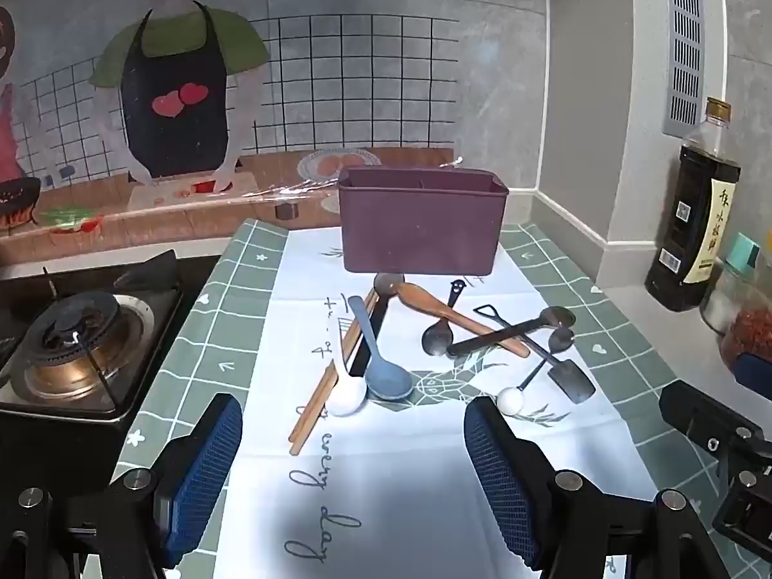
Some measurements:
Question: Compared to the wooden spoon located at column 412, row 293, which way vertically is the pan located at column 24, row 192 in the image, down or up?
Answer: up

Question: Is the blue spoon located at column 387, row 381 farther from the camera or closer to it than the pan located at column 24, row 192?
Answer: closer

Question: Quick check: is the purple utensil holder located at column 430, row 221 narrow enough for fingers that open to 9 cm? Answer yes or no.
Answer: no

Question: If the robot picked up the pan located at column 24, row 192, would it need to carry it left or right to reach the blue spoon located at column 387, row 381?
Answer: right

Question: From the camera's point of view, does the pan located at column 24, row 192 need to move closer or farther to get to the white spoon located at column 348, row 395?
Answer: closer

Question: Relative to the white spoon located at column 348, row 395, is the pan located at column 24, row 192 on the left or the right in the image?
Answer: left

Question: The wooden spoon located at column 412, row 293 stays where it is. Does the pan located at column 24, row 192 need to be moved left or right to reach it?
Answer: right

